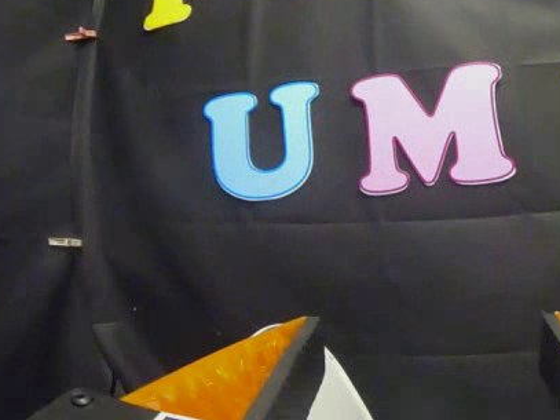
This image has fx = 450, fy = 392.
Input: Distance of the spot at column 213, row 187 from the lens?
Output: 116.0 centimeters.
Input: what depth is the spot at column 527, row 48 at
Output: 84.9 centimeters.
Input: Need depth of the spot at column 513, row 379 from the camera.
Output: 85.7 centimeters.
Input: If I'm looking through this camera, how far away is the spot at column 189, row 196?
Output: 119.3 centimeters.
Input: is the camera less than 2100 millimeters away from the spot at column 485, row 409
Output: Yes.
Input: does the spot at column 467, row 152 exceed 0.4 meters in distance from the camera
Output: Yes.
